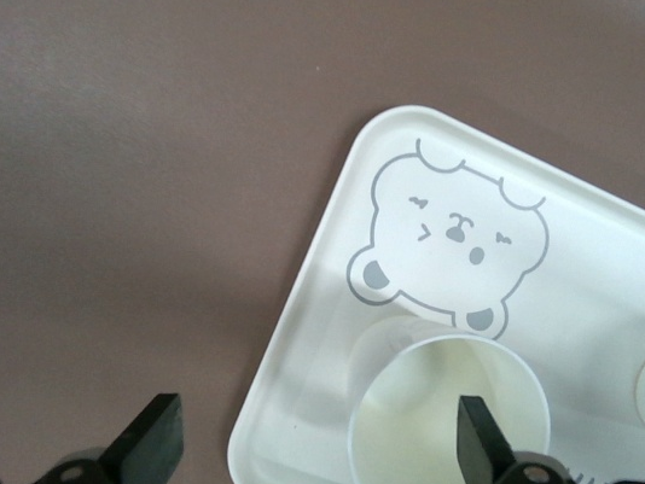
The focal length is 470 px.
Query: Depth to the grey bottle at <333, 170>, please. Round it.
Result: This image doesn't seem to have a grey bottle in it.
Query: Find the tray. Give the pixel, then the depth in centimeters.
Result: <321, 312>, 24 cm
